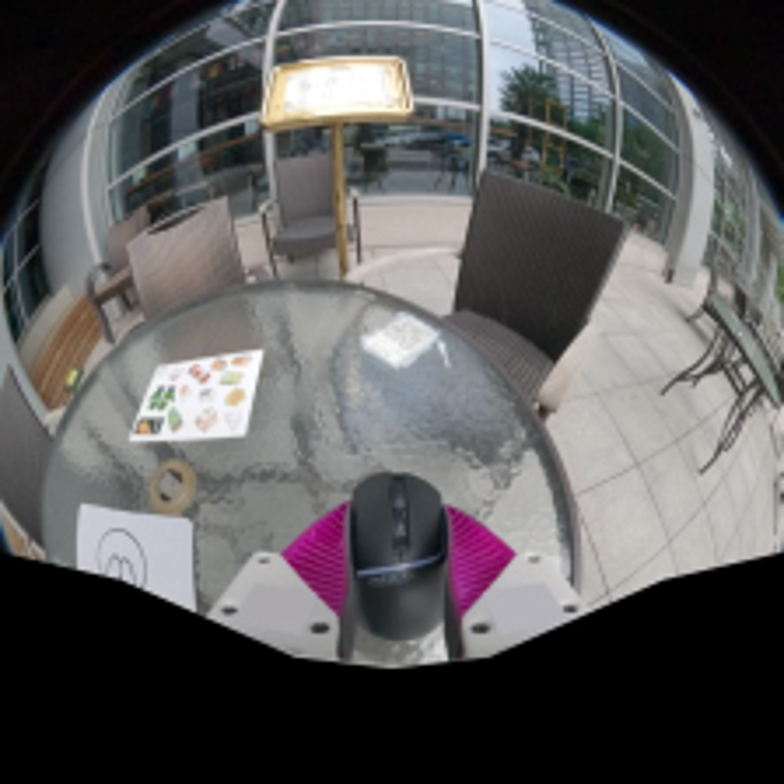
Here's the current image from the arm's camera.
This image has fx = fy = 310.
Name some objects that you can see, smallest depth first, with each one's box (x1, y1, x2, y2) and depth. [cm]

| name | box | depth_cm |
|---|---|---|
| tan tape roll | [147, 458, 196, 514] | 27.5 |
| dark metal table | [42, 280, 581, 612] | 35.1 |
| food sticker sheet | [130, 350, 262, 441] | 37.0 |
| dark wicker chair | [444, 172, 626, 406] | 83.9 |
| dark wicker chair | [130, 196, 245, 318] | 95.6 |
| dark wicker chair | [259, 154, 360, 273] | 179.0 |

